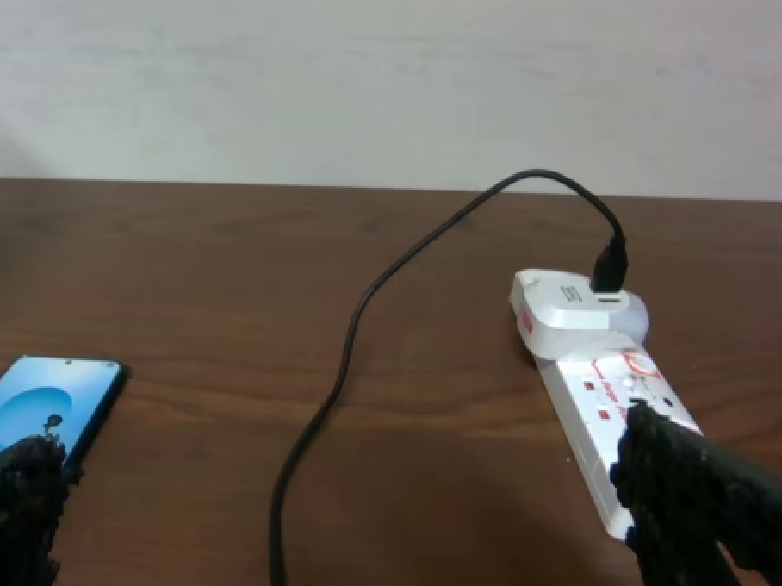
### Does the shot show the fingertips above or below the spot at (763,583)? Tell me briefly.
In the shot, the fingertips are above the spot at (763,583).

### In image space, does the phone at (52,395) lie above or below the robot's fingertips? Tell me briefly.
The phone at (52,395) appears above the robot's fingertips in the photo.

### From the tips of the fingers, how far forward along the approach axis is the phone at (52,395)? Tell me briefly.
0.194 metres.

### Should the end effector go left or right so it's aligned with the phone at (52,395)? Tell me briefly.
I'd say left.

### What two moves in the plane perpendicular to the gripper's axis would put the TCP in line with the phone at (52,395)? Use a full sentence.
The gripper should go 0.158 metres to the left and 0.129 metres down.

